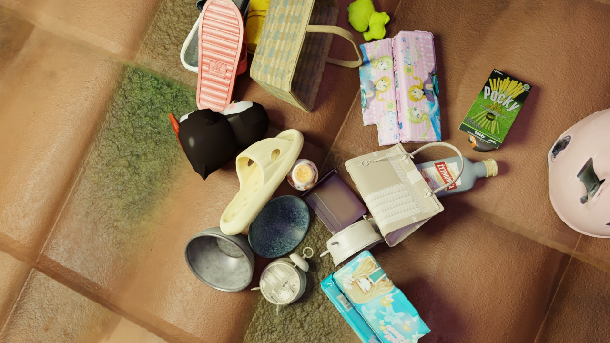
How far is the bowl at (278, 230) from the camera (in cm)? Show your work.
Edges: (279, 196), (279, 257)
True size ≈ 12.2 cm
Size in pixels = 257 − 196 = 61 px
Focal length ≈ 440 px
Distance = focal length × true size ÷ size in pixels = 440 × 12.2 ÷ 61 = 88.0 cm
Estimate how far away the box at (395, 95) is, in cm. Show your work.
Edges: (401, 31), (402, 143)
True size ≈ 22.7 cm
Size in pixels = √((402 − 401)² + (143 − 31)²) = 112 px
Distance = focal length × true size ÷ size in pixels = 440 × 22.7 ÷ 112 = 89.2 cm
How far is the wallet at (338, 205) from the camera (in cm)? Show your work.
Edges: (319, 179), (353, 223)
True size ≈ 11.4 cm
Size in pixels = √((353 − 319)² + (223 − 179)²) = 56 px
Distance = focal length × true size ÷ size in pixels = 440 × 11.4 ÷ 56 = 89.6 cm
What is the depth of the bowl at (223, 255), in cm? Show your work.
Edges: (185, 259), (254, 259)
True size ≈ 13.8 cm
Size in pixels = 254 − 185 = 69 px
Distance = focal length × true size ÷ size in pixels = 440 × 13.8 ÷ 69 = 88.0 cm
